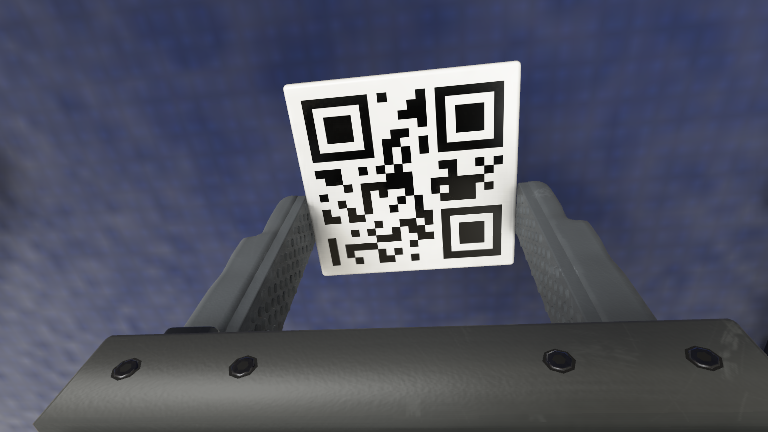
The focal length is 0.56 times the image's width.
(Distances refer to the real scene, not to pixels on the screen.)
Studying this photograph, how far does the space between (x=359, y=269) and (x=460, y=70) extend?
0.082 meters

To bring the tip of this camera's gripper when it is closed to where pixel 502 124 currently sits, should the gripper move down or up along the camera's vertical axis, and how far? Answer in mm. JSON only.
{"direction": "up", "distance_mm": 28}

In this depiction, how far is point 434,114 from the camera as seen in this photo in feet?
0.465

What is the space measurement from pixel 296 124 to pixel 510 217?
8.2 cm

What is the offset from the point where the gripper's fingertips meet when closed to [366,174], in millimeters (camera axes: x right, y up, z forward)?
(-16, 13, -11)

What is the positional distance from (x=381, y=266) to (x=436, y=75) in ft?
0.243

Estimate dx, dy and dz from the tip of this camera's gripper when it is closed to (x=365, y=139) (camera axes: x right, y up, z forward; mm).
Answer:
(-16, 24, -17)

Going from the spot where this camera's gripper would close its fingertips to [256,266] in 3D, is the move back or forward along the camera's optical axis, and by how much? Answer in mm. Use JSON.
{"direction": "back", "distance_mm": 41}

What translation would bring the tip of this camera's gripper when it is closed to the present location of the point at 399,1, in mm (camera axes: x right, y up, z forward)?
(-3, 97, 37)

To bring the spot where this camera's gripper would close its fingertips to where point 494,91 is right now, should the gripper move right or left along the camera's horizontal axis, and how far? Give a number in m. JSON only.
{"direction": "right", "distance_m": 0.024}

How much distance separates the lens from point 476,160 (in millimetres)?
148

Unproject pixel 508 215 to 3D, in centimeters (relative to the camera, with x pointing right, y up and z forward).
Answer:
(4.5, 0.0, 15.8)

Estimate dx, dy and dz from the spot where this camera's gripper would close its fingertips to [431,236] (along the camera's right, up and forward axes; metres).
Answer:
(0.007, -0.009, 0.000)

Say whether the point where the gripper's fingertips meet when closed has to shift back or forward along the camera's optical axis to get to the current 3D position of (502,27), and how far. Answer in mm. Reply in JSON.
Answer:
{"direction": "forward", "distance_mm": 40}

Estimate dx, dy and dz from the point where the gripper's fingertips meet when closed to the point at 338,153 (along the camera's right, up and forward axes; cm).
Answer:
(-2.6, 2.0, -1.4)

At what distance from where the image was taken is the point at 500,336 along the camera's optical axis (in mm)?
73

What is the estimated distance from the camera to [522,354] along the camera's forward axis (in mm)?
69

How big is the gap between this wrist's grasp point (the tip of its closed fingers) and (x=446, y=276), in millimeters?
120

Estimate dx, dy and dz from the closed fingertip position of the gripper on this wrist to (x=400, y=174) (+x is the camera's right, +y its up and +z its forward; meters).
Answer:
(-0.005, 0.013, -0.012)

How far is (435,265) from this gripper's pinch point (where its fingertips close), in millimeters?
23
